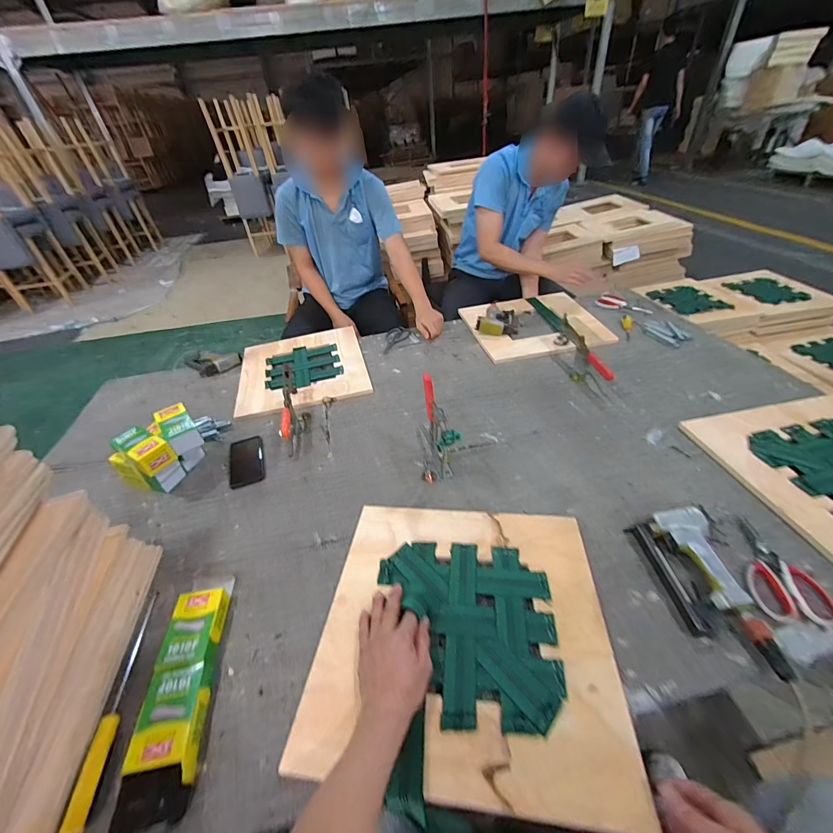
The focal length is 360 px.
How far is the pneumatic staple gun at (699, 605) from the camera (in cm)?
57.1
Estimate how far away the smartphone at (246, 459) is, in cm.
91.6
